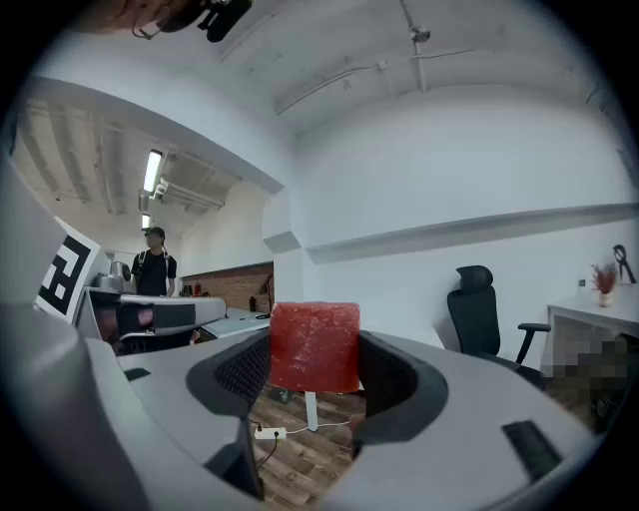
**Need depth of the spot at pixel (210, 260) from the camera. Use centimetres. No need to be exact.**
Depth: 272 centimetres.

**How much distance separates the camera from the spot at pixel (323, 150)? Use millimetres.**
I'd estimate 1523 millimetres.

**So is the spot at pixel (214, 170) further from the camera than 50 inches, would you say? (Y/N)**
Y

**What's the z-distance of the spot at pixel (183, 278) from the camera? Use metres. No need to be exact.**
Around 4.20 metres.

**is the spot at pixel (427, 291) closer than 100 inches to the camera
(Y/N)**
Y

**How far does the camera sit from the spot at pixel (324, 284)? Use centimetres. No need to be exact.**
Around 149 centimetres.

